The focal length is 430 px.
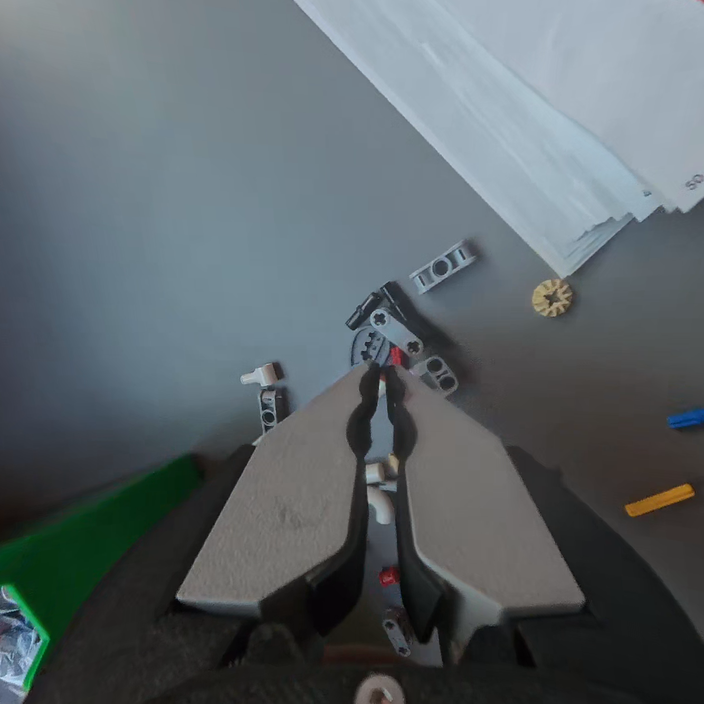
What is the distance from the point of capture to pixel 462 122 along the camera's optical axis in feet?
0.472

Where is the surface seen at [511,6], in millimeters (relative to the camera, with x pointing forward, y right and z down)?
(130, 46, -95)

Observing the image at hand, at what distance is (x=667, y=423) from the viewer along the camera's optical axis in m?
0.142

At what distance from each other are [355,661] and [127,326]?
203 mm

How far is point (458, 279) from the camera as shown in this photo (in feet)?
0.510

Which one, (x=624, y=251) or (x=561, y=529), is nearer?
(x=561, y=529)

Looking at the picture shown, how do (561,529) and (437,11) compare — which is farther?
(437,11)

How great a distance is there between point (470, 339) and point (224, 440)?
123 mm

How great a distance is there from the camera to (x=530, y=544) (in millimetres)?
67

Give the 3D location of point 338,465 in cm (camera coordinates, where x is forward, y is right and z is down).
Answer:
(8.9, -0.2, 2.5)

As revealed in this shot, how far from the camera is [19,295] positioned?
0.218 meters

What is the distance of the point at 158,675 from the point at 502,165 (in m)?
0.155

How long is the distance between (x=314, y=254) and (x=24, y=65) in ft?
0.435

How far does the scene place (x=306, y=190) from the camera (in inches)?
6.55

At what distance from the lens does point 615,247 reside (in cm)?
13.8

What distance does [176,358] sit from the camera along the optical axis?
0.200m
